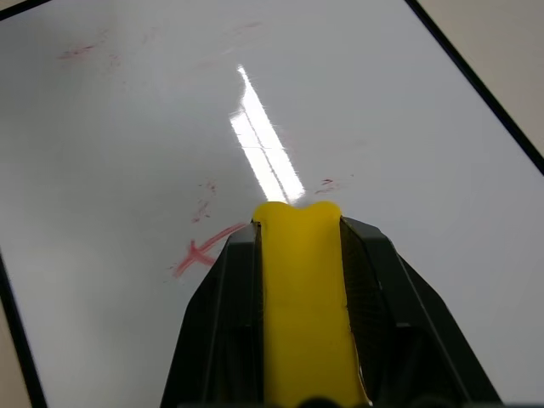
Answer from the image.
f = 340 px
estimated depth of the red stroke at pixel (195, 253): 12 centimetres
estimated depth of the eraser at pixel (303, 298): 8 centimetres
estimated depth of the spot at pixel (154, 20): 15 centimetres
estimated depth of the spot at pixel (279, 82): 14 centimetres
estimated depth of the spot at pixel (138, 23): 14 centimetres
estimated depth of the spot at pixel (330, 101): 14 centimetres
